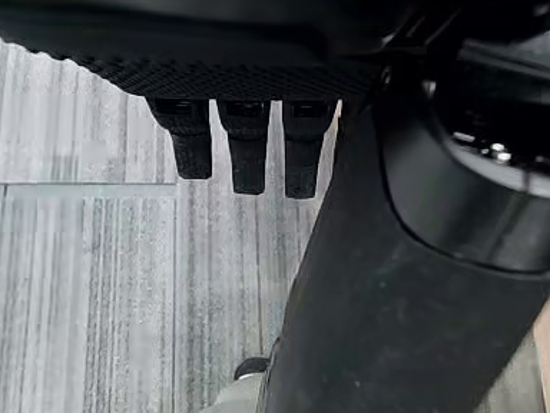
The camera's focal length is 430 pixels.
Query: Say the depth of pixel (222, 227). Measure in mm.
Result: Roughly 663 mm from the viewpoint.
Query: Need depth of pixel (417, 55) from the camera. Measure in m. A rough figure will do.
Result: Estimated at 0.06 m.
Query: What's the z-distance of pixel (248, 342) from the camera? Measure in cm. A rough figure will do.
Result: The depth is 63 cm.
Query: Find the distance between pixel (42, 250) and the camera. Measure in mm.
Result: It's roughly 644 mm from the lens.
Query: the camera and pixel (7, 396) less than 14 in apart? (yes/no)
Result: no
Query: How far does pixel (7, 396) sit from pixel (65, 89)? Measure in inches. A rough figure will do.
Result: Around 18 in, point to point.
